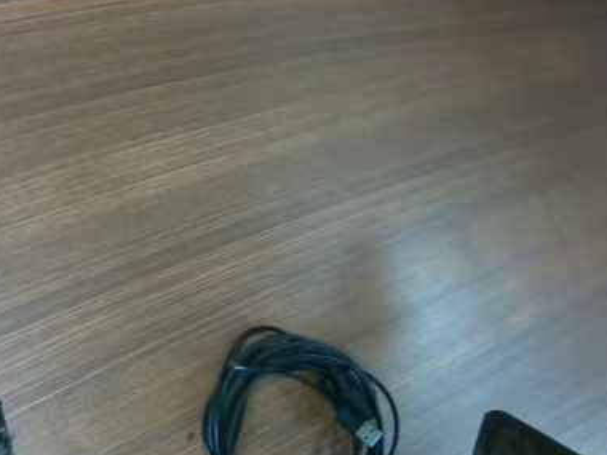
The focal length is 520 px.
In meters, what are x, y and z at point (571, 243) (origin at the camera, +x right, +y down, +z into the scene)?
(0.244, 0.015, 0.502)

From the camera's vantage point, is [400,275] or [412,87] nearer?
[400,275]

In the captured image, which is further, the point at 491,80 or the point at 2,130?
the point at 491,80

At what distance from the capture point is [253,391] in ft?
1.126

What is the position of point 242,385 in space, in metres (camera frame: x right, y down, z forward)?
(-0.040, 0.102, 0.328)

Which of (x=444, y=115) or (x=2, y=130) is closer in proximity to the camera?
(x=2, y=130)

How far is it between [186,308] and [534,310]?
0.299 metres

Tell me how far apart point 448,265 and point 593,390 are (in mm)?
166

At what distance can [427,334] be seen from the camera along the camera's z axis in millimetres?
411

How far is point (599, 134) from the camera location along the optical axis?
569mm

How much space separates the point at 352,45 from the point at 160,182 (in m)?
0.226

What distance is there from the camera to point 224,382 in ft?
1.061

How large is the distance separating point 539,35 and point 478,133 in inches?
6.56

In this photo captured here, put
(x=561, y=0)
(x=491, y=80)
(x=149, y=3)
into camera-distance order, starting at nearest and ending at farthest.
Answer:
1. (x=149, y=3)
2. (x=491, y=80)
3. (x=561, y=0)

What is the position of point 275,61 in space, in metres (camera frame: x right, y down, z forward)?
(-0.025, -0.139, 0.439)

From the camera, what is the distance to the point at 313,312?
379mm

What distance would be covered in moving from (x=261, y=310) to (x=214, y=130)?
14.2cm

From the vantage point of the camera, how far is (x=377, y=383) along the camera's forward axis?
372 mm

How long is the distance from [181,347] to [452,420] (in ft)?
0.696

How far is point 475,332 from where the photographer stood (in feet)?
1.407

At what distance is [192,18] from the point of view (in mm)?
421

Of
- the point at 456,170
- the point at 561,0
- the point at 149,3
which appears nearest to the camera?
the point at 149,3

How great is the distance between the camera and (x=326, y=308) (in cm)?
38.4
